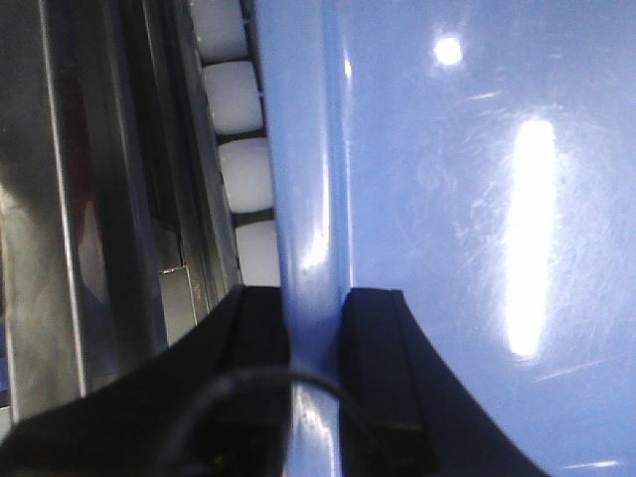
<question>What's the depth of point [482, 430] in this frame (inches)?</question>
<answer>2.7 in</answer>
<question>Find the distance between point [506, 216] and the camera. In inches, please.</question>
<answer>7.0 in</answer>
<question>Is point [351, 21] or point [299, 346] the nearer one?</question>
<answer>point [299, 346]</answer>
<question>Given point [597, 316] and point [268, 322], return the one farther from the camera.</question>
<answer>point [597, 316]</answer>
